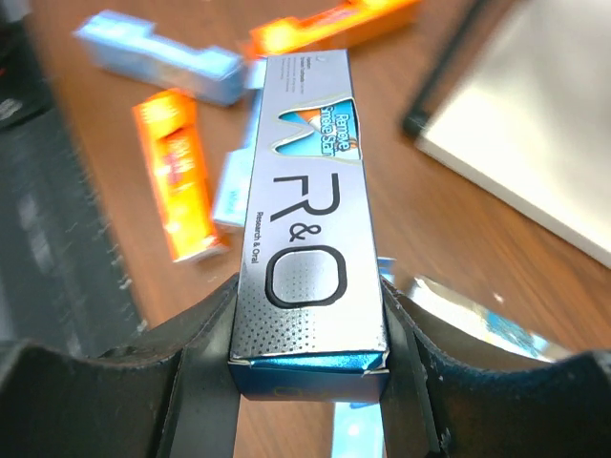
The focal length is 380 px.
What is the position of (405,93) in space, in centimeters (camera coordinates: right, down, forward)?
(9.1, -13.9, 36.8)

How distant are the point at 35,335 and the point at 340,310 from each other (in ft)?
1.12

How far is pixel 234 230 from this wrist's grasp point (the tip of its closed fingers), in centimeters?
21.0

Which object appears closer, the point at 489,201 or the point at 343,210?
the point at 343,210

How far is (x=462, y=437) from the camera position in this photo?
61 mm

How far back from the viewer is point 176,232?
316 mm

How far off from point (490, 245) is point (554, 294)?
0.213 ft

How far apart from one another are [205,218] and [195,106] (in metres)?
0.13

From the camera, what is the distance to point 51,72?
0.40m

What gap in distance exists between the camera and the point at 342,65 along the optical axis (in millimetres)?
199

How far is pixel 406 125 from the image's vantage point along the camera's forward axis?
0.34m

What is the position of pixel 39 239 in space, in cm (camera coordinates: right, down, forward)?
(-25.9, 0.5, 35.2)

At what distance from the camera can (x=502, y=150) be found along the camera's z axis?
32.0cm

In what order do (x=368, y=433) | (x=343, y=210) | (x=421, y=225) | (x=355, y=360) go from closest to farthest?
(x=355, y=360) → (x=343, y=210) → (x=368, y=433) → (x=421, y=225)

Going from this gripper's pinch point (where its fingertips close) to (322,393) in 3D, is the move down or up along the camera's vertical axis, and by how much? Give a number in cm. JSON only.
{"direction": "down", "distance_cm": 3.1}

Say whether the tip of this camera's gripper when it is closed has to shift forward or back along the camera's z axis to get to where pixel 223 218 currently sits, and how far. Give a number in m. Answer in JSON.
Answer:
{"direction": "forward", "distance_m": 0.161}

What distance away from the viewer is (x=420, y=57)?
1.235 feet

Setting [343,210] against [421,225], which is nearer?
[343,210]

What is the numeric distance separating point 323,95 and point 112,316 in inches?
10.86

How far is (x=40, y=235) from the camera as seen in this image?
35.3 centimetres

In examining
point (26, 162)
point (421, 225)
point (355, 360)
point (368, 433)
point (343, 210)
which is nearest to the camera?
point (355, 360)

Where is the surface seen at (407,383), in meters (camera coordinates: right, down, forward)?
(0.022, 0.034, 0.086)

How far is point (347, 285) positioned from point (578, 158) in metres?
0.30

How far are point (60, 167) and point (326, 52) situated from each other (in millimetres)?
310

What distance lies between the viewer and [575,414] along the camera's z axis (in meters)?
0.04

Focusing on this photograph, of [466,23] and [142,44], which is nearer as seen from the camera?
[466,23]

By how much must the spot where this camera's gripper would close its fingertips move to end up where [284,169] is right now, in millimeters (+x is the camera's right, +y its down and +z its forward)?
(-10, -44, 3)
